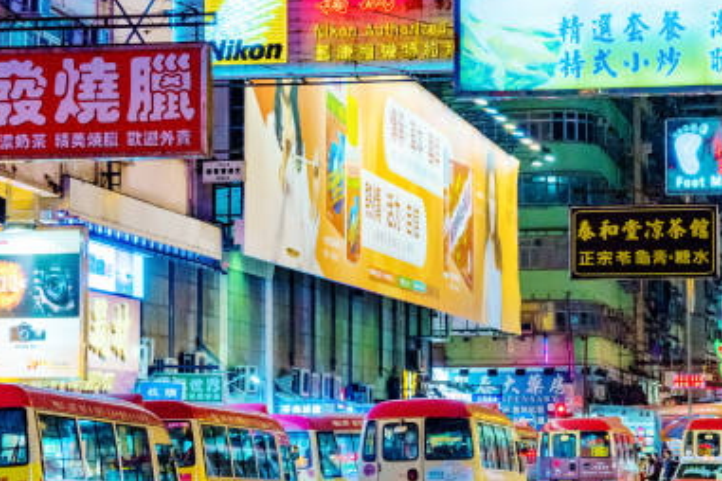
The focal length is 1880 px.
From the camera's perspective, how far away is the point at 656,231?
1743 inches

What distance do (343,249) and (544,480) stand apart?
864cm

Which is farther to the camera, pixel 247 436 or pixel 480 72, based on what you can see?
pixel 247 436

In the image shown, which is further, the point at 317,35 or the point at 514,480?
the point at 514,480

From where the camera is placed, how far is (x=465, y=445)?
3203 centimetres

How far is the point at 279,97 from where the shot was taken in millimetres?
47836

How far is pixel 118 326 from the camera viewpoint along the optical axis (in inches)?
1664

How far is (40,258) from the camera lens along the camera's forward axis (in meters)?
36.7

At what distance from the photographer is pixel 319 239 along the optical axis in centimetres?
5030

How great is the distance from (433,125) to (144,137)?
37045mm

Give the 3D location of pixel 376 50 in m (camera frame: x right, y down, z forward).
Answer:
(0.22, -2.78, 27.43)

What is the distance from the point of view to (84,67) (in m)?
24.9

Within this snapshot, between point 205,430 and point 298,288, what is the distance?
29.5 metres

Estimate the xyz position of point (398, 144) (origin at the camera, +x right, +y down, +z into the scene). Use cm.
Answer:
(116, -293, 5738)

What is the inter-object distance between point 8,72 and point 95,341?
53.2 ft

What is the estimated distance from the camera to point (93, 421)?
2434cm

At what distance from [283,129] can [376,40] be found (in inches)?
829

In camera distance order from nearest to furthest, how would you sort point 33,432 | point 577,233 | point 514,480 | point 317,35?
1. point 33,432
2. point 317,35
3. point 514,480
4. point 577,233

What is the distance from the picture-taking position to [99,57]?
24.8 metres

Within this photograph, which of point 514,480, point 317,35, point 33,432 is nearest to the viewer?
point 33,432

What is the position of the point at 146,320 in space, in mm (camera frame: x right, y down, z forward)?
(-5146, 1936, 45108)

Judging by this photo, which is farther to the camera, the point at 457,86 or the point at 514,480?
the point at 514,480

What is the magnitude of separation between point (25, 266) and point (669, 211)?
1571 cm
